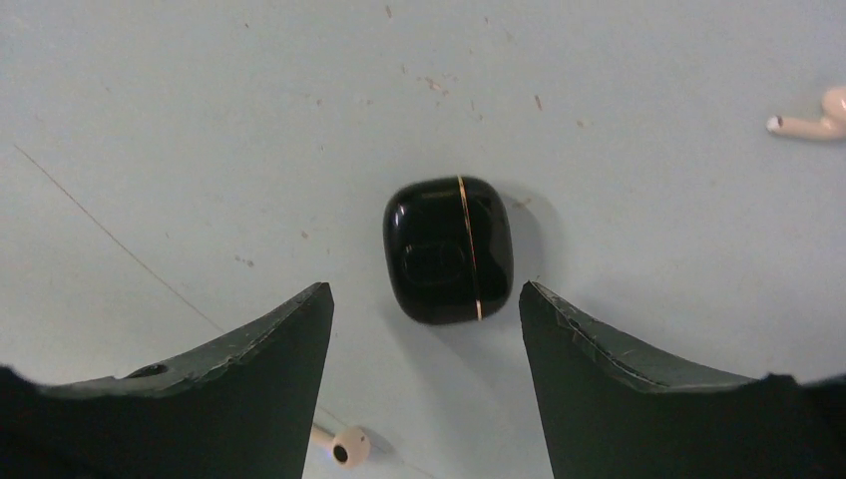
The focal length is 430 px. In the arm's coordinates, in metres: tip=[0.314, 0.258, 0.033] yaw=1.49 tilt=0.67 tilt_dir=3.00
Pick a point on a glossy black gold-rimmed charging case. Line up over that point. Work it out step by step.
Glossy black gold-rimmed charging case: at (448, 234)
Where the gripper would land: (425, 290)
Error right in the image ≈ 0.008 m
Error up in the image ≈ 0.021 m
Image right, in the arm's axes = (cos(yaw), sin(yaw)) = (cos(1.49), sin(1.49)) = (0.081, 0.997)
Image up, in the arm's axes = (-sin(yaw), cos(yaw)) = (-0.997, 0.081)
Move = error right × image right + error up × image up = 0.008 × (0.081, 0.997) + 0.021 × (-0.997, 0.081) = (-0.020, 0.010) m
New position = tip + move = (0.314, 0.258) + (-0.020, 0.010) = (0.294, 0.268) m
Distance to move = √((-0.020)² + 0.010²) = 0.022 m
Lined up to begin with (within 0.02 m)? 0.022 ≥ 0.02, so no
